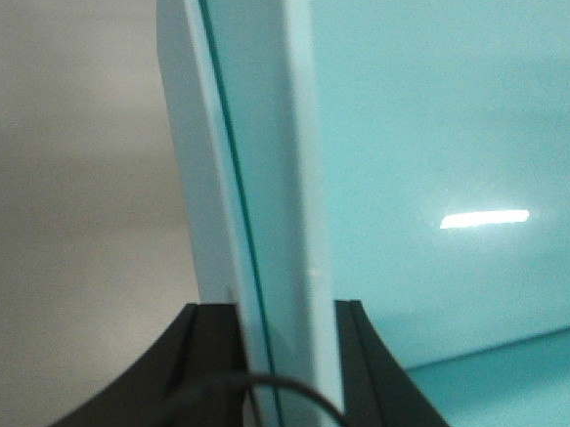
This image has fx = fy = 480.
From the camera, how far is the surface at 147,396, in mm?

about 72 millimeters

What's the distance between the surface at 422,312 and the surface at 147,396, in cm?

about 14.6 centimeters

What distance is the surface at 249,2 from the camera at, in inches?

about 3.1 inches

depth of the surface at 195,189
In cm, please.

about 15.4 centimeters

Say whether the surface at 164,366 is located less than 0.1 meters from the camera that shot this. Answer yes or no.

yes

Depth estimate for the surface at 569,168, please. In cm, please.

about 22.6 centimeters

